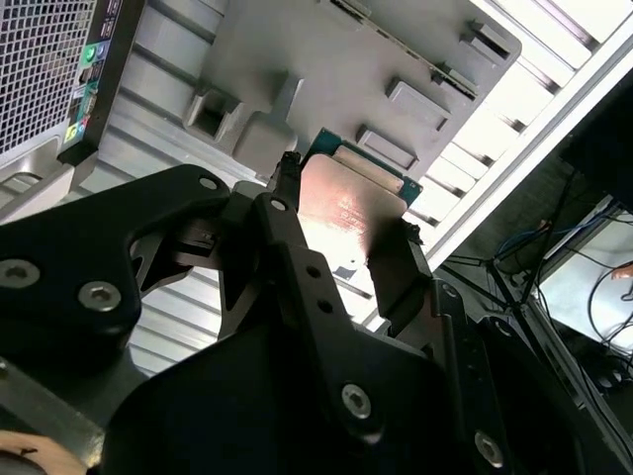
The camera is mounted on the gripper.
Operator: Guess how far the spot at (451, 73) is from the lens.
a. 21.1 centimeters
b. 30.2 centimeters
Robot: b
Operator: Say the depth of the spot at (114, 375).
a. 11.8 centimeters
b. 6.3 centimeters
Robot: b
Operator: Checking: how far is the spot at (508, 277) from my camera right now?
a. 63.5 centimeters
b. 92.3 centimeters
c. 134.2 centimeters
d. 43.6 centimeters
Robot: c
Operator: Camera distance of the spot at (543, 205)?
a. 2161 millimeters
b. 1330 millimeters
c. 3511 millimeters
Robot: b
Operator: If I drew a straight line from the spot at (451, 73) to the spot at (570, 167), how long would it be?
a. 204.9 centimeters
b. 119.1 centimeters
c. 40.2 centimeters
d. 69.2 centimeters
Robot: b
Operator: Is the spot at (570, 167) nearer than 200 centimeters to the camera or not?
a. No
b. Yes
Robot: b
